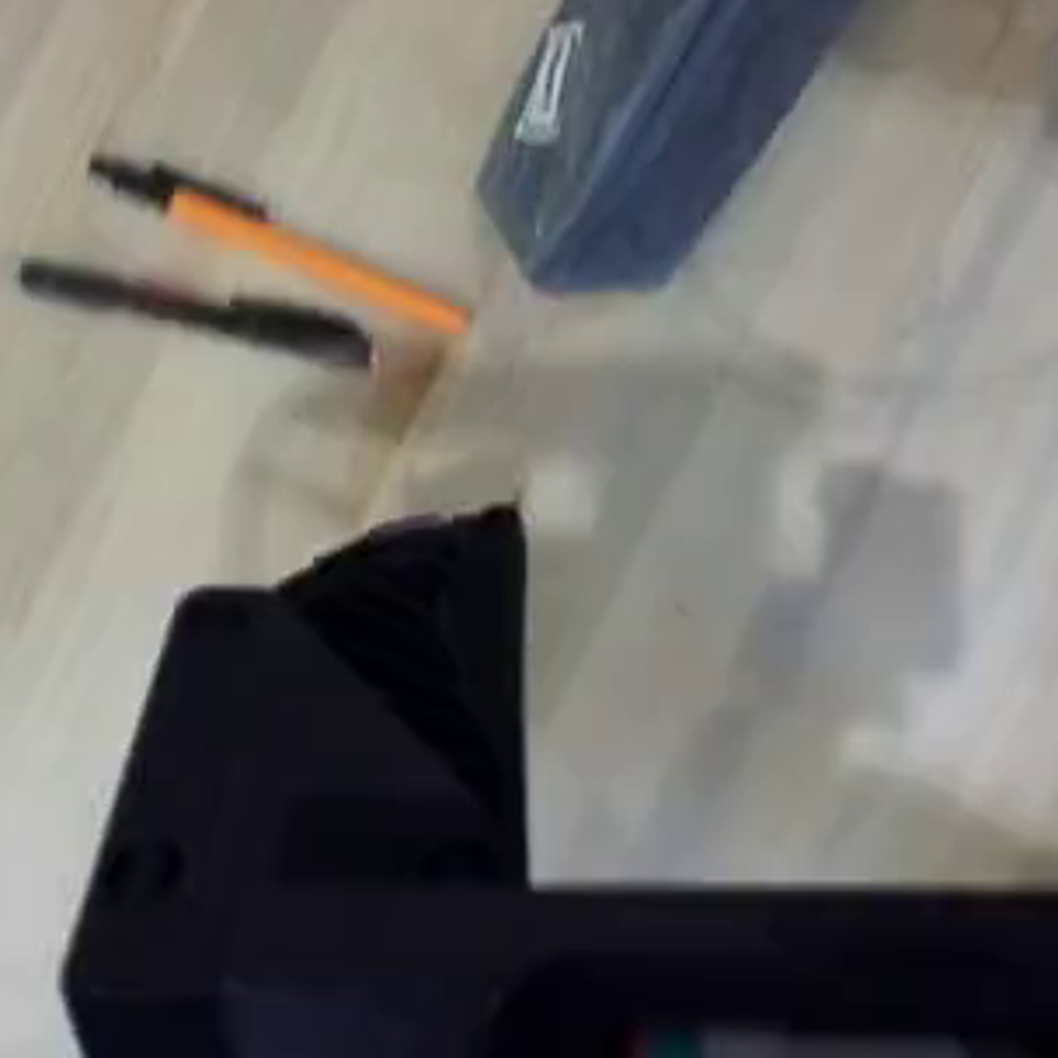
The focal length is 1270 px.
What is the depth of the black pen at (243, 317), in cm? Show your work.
Physical size ≈ 12.7 cm
Edge pixels: (23, 267), (373, 348)
Size in the image = sqrt((373 - 23)^2 + (348 - 267)^2) = 359 px
Distance from the camera = focal length * physical size / size in the image = 1270 * 12.7 / 359 = 44.9 cm
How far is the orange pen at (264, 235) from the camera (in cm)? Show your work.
Physical size ≈ 14.2 cm
Edge pixels: (106, 156), (458, 332)
Size in the image = sqrt((458 - 106)^2 + (332 - 156)^2) = 394 px
Distance from the camera = focal length * physical size / size in the image = 1270 * 14.2 / 394 = 45.8 cm
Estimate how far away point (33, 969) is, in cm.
44.4
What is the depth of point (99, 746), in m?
0.447
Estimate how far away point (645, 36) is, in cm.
36.4
